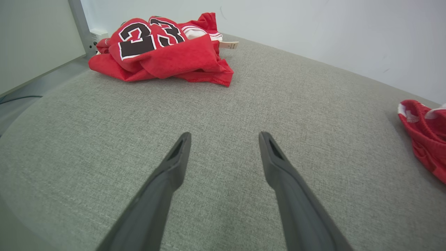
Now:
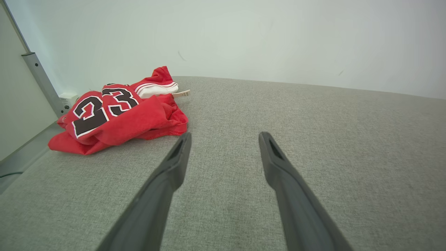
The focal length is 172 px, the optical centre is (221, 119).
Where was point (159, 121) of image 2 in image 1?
[209, 62]
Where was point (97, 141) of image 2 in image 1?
[141, 68]
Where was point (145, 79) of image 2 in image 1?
[191, 22]
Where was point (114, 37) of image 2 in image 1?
out of view
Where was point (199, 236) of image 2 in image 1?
[236, 182]
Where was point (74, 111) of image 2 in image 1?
[120, 33]
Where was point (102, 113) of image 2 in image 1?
[151, 41]
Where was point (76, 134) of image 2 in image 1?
[122, 56]
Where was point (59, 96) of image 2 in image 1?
[90, 30]
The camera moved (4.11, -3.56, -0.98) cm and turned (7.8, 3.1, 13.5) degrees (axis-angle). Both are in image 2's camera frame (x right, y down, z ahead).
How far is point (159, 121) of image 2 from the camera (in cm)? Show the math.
Match in image 1: (209, 62)
Lens distortion: small
With the camera's turn undone = (209, 62) rotated by (-7.8, -3.1, -13.5) degrees = (190, 92)
Shift in x = 190 − 159 = 31 px
Pixels from centre = 190 − 221 = -31 px
Depth = (focal length × move right − pixels from centre × move ahead) / shift = (172 × 4.11 − (-31) × (-0.98)) / 31 = (706.92 − 30.38) / 31 = 676.54 / 31 = 21.8 cm
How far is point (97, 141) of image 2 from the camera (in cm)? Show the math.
Match in image 1: (141, 68)
Lens distortion: small
With the camera's turn undone = (141, 68) rotated by (-7.8, -3.1, -13.5) degrees = (124, 112)
Shift in y = 112 − 141 = -29 px
Pixels from centre = 112 − 119 = -7 px
Depth = (focal length × move down − pixels from centre × move ahead) / shift = (172 × (-3.56) − (-7) × (-0.98)) / (-29) = (-612.32 − 6.86) / (-29) = -619.18 / (-29) = 21.4 cm
